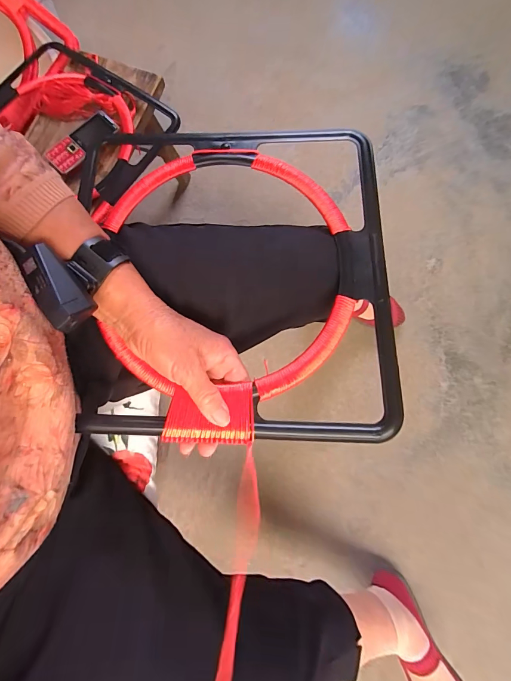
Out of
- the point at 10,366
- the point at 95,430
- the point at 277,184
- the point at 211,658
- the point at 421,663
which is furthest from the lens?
the point at 277,184

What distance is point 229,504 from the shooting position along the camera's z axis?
81.2cm

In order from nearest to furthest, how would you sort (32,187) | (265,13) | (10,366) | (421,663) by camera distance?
(10,366) → (32,187) → (421,663) → (265,13)

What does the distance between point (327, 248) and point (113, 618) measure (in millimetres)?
416

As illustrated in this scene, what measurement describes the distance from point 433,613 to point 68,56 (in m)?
1.33

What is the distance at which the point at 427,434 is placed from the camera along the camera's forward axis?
0.87 metres

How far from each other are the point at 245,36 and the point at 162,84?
1.35 m

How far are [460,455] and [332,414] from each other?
0.29m

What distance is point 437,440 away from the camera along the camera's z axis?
874mm

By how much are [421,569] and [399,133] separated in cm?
107.7

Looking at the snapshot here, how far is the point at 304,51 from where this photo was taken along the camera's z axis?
96.2cm

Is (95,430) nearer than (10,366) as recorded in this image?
No

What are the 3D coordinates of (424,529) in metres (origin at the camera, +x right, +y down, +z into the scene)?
(0.348, 0.373, 0.858)

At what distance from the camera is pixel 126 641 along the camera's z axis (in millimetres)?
366

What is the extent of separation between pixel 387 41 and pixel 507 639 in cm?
154.4

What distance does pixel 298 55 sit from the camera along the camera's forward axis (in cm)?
97.6

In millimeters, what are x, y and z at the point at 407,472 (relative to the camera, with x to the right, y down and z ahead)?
(327, 266, 865)

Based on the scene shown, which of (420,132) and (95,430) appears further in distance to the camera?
(420,132)

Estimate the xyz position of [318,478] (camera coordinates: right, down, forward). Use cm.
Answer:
(12.8, 28.1, 84.6)

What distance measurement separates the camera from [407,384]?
2.868 feet

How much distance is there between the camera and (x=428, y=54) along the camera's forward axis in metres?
0.95

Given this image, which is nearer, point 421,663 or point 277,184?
point 421,663

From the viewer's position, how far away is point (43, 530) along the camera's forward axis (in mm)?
286
